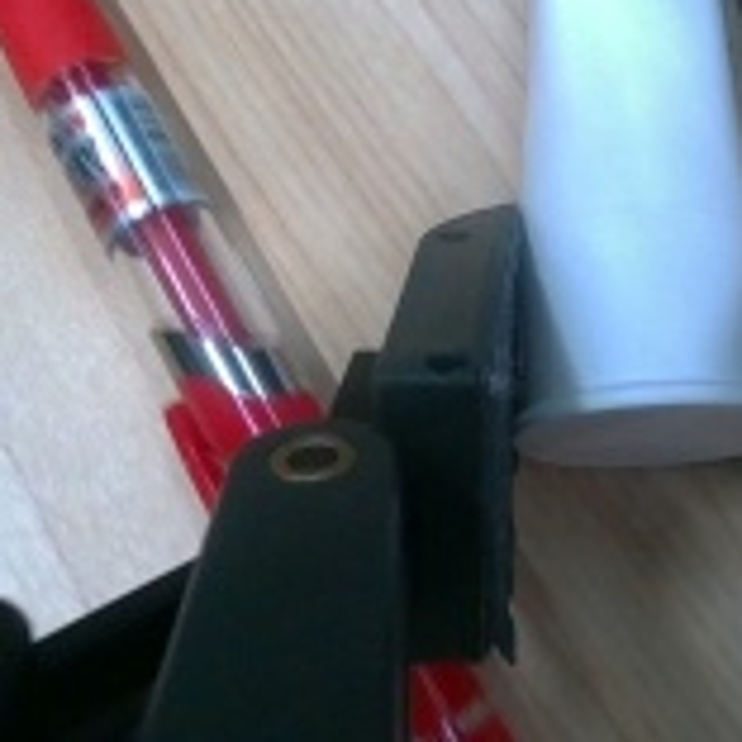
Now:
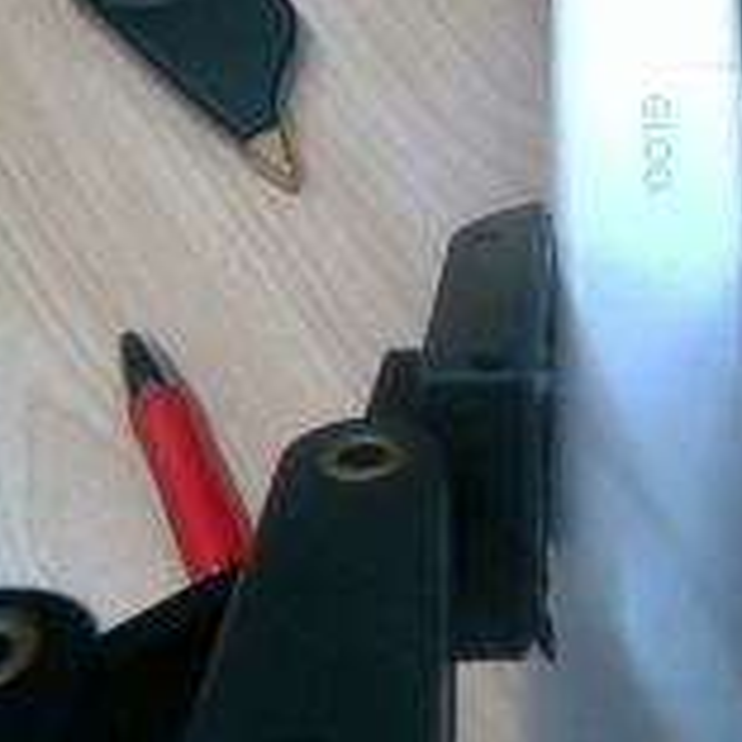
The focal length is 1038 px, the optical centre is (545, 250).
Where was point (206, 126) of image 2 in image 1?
out of view
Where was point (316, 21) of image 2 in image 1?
out of view
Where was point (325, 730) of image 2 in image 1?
on the gripper
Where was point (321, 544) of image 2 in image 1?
on the gripper
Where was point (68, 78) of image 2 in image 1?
out of view
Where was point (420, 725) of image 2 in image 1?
on the gripper
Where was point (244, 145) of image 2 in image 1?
out of view
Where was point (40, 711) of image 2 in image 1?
on the gripper
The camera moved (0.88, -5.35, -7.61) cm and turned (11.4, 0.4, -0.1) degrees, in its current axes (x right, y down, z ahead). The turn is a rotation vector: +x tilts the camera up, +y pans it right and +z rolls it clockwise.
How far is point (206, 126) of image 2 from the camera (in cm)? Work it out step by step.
Same point in image 1: out of view, so can't triangulate
Estimated depth ~ 25.0 cm
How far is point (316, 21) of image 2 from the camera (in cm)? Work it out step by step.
Same point in image 1: out of view, so can't triangulate
Estimated depth ~ 27.1 cm
